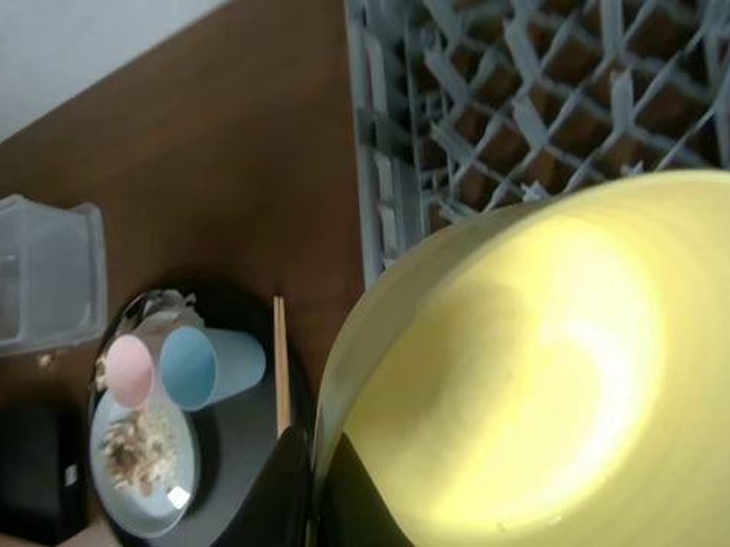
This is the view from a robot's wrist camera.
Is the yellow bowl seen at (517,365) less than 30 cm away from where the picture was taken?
Yes.
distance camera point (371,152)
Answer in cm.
About 40.7 cm.
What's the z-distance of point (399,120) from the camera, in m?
Roughly 0.430 m.
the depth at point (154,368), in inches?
Looks like 18.5 in.
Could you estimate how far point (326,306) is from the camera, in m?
The camera is 0.486 m from point (326,306).
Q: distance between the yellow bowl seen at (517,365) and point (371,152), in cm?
About 29.8 cm apart.
